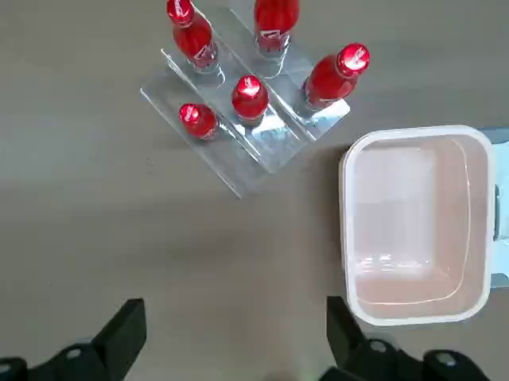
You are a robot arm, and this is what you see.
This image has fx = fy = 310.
The real-world width of the pink basket at <482, 230> is close to 255 mm.
Weighing the Coca-Cola bottle at <250, 99> against the pink basket at <482, 230> for camera distance, the nearer is the Coca-Cola bottle.
